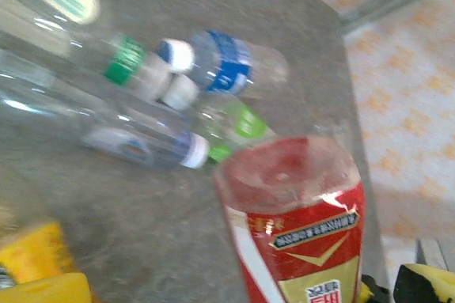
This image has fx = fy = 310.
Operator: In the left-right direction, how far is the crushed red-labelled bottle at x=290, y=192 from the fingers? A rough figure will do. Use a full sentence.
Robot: In the left-right direction, the crushed red-labelled bottle at x=290, y=192 is displaced from the claw by 20 millimeters right.
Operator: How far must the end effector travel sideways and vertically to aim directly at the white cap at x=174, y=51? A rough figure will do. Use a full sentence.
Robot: To line the gripper up with the white cap at x=174, y=51, it should move 62 millimeters left and 42 millimeters up.
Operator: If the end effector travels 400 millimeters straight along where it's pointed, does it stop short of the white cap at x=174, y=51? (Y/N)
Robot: N
